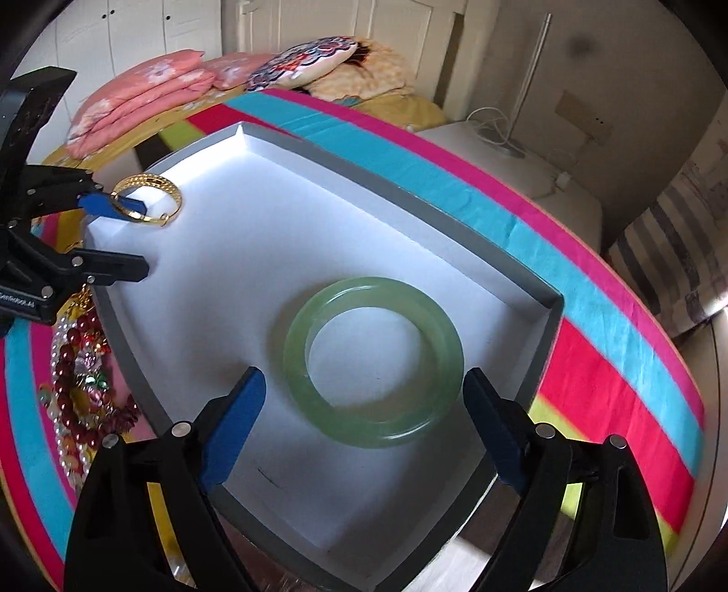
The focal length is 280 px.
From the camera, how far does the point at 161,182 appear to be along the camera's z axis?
0.160 m

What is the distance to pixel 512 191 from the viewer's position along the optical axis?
236 mm

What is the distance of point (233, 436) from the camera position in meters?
0.076

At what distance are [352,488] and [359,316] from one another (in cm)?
8.2

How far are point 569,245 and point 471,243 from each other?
138 millimetres

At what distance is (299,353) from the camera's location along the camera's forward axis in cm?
11.9

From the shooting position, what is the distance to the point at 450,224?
155 mm

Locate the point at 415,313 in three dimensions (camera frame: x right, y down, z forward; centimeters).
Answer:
(2.5, 0.6, 13.8)

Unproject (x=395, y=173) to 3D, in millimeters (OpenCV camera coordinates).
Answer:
(25, -110, 224)

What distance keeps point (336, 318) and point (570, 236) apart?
9.33 inches

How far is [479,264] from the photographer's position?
0.156 m

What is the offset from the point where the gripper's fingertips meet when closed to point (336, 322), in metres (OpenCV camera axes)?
(-0.016, -0.026, 0.008)

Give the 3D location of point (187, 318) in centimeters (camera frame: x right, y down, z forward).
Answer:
(-9.6, 0.9, 12.9)

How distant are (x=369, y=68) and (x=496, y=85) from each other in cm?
39.7

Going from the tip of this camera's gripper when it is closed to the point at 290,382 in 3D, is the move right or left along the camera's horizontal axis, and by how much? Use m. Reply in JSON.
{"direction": "left", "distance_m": 0.033}

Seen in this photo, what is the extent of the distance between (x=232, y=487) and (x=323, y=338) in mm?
84

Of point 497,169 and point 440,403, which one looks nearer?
point 440,403

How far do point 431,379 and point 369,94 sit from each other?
2.820ft

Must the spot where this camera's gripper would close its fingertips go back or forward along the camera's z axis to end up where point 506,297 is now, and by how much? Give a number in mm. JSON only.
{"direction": "forward", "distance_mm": 26}

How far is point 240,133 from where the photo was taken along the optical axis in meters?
0.207

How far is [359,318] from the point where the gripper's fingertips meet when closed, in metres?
0.030

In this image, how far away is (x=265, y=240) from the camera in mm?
161

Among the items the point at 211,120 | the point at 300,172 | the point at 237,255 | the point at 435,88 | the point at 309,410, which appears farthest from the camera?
the point at 435,88

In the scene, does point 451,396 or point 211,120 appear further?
point 211,120

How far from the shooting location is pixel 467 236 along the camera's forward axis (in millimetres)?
153

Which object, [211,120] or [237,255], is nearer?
[237,255]

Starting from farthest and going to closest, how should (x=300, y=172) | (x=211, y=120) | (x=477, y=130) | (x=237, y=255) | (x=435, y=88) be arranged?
(x=435, y=88) → (x=477, y=130) → (x=211, y=120) → (x=300, y=172) → (x=237, y=255)
